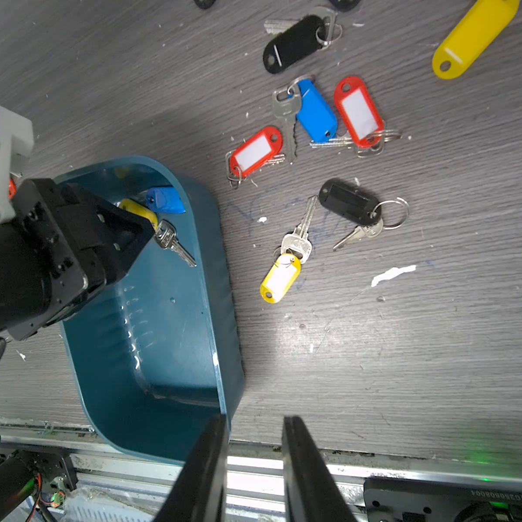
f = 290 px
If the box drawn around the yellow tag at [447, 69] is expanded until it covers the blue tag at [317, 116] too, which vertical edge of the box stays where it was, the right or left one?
right
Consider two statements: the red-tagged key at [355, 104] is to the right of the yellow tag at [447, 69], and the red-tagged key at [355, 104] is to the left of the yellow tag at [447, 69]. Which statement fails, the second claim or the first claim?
the first claim
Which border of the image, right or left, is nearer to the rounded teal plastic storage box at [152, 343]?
left
